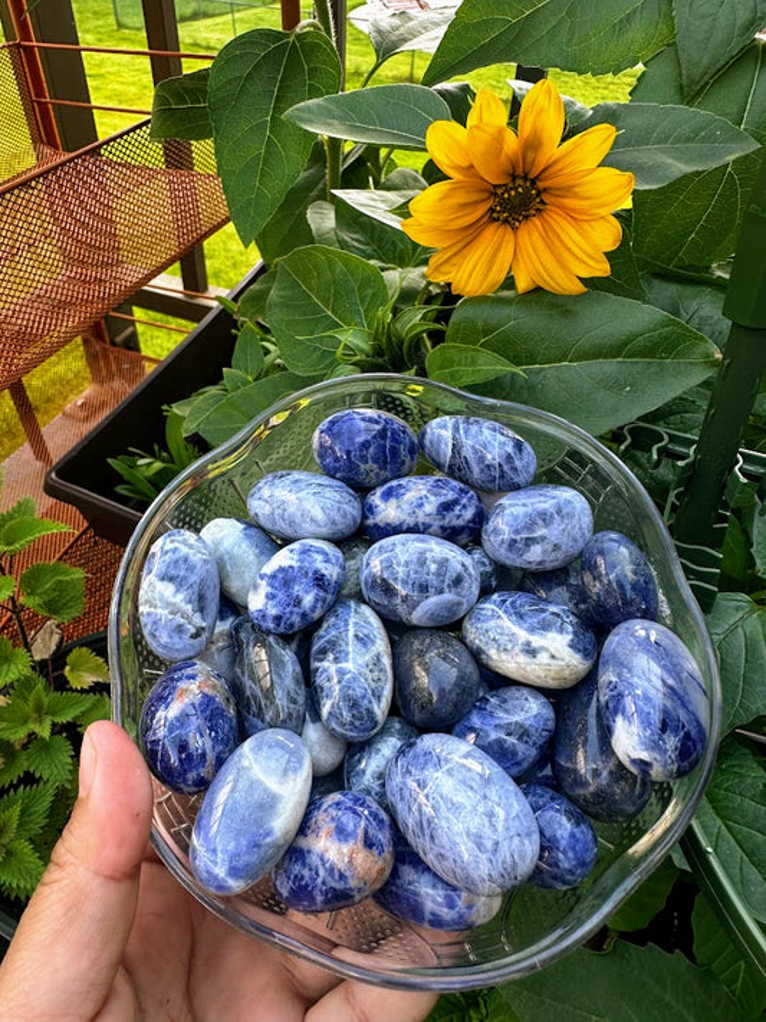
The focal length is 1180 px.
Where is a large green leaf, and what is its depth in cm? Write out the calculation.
Location: (584, 352)
Edges: (449, 332), (707, 373)
Size in pixels = √((707 - 449)² + (373 - 332)²) = 261 px
Physical size ≈ 8.7 cm
Depth = focal length × physical size / size in pixels = 1180 × 8.7 / 261 = 39.3 cm
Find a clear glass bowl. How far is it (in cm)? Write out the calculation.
Location: (364, 922)
Edges: (325, 383), (506, 978)
Size in pixels = √((506 - 325)² + (978 - 383)²) = 622 px
Physical size ≈ 17.3 cm
Depth = focal length × physical size / size in pixels = 1180 × 17.3 / 622 = 32.8 cm
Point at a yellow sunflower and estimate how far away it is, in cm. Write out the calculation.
Location: (518, 200)
Edges: (403, 226), (630, 174)
Size in pixels = √((630 - 403)² + (226 - 174)²) = 233 px
Physical size ≈ 7.3 cm
Depth = focal length × physical size / size in pixels = 1180 × 7.3 / 233 = 37.0 cm
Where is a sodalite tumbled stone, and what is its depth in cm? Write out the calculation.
Location: (246, 804)
Edges: (210, 890), (292, 732)
Size in pixels = √((292 - 210)² + (890 - 732)²) = 178 px
Physical size ≈ 4.5 cm
Depth = focal length × physical size / size in pixels = 1180 × 4.5 / 178 = 29.8 cm
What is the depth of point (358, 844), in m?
0.29
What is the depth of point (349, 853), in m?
0.29
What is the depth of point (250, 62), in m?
0.43
